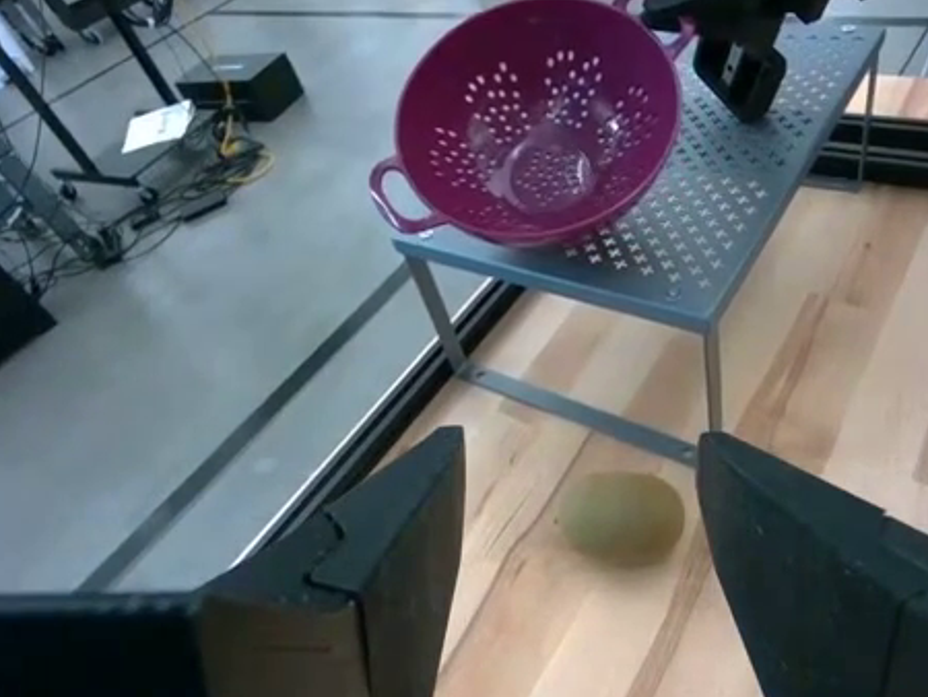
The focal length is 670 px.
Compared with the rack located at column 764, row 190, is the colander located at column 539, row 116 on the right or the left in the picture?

left

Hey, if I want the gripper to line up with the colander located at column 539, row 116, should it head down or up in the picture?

up

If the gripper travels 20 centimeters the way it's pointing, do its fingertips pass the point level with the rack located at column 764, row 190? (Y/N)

N.

